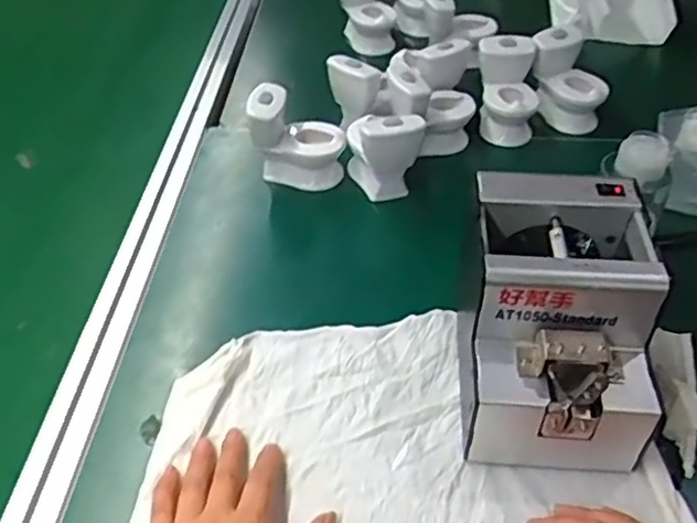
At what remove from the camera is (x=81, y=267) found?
0.675 m

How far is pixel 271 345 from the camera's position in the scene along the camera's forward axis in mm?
599

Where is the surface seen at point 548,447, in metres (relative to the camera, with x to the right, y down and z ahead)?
(0.149, 0.139, 0.515)

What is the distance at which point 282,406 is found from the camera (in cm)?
55.9

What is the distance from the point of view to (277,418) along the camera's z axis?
547mm

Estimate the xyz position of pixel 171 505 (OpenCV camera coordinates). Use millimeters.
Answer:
(-121, 167, 473)

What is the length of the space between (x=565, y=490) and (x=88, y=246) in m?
0.501

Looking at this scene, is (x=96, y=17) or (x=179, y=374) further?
(x=96, y=17)

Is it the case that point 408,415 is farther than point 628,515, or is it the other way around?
point 408,415

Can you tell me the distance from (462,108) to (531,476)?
0.447 m

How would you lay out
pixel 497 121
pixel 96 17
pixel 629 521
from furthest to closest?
1. pixel 96 17
2. pixel 497 121
3. pixel 629 521

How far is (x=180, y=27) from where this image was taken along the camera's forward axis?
4.442 ft

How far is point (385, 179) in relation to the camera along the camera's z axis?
2.374ft

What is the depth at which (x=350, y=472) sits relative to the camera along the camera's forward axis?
516 mm

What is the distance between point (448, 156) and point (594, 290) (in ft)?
1.229

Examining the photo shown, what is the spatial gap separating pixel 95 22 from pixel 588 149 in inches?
49.34

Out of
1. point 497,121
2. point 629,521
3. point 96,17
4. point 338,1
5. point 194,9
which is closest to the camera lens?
point 629,521

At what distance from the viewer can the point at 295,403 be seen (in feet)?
1.842

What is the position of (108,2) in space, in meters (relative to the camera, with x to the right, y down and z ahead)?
(-0.535, -0.577, 1.540)

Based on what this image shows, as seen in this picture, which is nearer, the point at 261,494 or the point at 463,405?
the point at 261,494

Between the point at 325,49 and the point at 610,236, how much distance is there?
2.068 feet

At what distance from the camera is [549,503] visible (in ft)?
1.656

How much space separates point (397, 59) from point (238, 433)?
55.3cm
